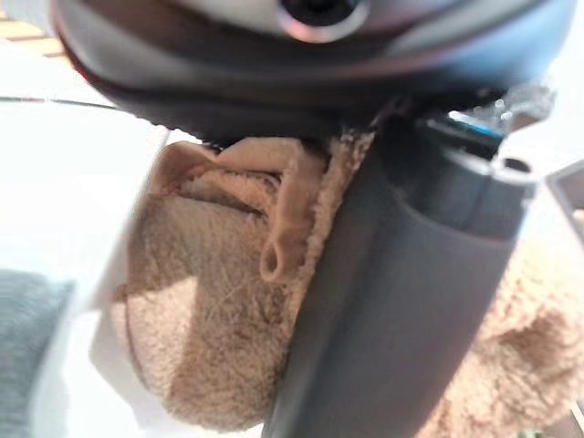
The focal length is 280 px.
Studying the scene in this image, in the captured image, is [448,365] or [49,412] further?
[49,412]

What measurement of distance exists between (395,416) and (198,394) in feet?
0.161

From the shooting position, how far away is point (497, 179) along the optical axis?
0.049 m

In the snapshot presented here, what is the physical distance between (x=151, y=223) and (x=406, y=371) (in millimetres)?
75

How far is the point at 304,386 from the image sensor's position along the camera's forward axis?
70 millimetres

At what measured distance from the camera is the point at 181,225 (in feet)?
0.246

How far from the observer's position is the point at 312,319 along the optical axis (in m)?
0.068

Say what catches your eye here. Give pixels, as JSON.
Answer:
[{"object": "cloth", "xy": [202, 301]}]

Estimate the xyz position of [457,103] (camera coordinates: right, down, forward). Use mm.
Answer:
(30, -25, 54)

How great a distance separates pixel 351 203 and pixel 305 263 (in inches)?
0.76

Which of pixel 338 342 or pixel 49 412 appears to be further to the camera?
pixel 49 412

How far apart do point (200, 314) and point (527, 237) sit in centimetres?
8.3

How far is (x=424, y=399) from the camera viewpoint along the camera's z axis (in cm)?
6.4

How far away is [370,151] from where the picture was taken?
61mm

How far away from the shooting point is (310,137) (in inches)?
2.58

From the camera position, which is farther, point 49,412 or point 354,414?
point 49,412

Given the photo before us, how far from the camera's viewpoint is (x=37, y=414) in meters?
0.102

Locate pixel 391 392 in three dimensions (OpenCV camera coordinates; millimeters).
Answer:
(20, 37, 64)
